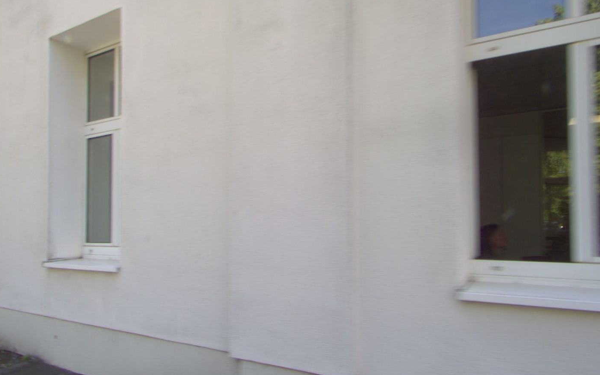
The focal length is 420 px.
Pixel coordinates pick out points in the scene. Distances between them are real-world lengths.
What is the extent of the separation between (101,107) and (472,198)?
418 centimetres

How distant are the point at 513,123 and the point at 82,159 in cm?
630

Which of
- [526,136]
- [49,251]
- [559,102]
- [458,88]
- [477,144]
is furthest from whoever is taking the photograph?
[526,136]

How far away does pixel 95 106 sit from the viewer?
480 cm

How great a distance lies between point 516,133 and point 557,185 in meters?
2.75

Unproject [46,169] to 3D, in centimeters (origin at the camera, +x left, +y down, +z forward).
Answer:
(266, -18, 430)

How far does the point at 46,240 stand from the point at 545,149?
6885 millimetres

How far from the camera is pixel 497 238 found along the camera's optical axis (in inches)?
153

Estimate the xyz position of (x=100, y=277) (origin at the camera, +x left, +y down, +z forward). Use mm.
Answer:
(1832, 793, 3728)

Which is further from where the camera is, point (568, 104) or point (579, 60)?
point (568, 104)

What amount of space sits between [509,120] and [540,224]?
170cm

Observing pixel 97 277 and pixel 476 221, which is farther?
pixel 97 277

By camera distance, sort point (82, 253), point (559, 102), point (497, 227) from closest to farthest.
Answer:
point (497, 227), point (82, 253), point (559, 102)

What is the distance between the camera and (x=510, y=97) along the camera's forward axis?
19.8 feet

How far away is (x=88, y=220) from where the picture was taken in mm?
4555

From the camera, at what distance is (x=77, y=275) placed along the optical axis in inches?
153

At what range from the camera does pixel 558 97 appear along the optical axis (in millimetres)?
6052

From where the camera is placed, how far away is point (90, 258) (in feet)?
14.6

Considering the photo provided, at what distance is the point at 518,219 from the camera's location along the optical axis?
6.42m

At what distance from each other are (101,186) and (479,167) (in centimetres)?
403

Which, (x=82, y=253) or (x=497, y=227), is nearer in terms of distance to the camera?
(x=497, y=227)

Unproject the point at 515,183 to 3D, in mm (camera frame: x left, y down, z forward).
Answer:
(-3192, -46, 6471)

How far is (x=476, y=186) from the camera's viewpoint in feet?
8.89
